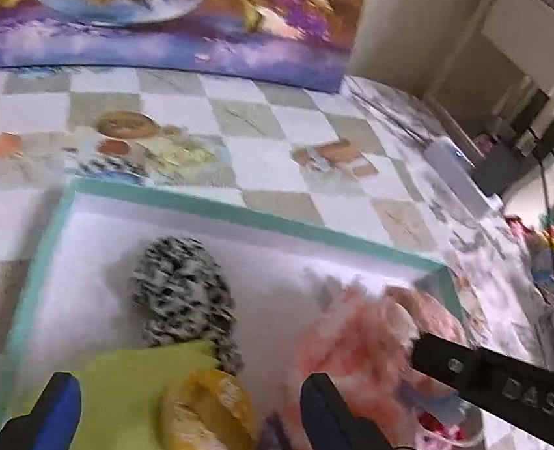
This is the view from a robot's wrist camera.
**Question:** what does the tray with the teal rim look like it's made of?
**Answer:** probably plastic

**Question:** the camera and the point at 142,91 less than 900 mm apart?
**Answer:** yes

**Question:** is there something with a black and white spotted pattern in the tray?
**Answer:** yes, there's a bunched-up black and white spotted item in it.

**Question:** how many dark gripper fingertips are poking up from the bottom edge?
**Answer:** there are two dark fingertips at the bottom.

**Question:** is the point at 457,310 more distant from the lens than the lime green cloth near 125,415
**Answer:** yes

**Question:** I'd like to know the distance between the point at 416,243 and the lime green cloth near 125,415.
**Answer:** 308 mm

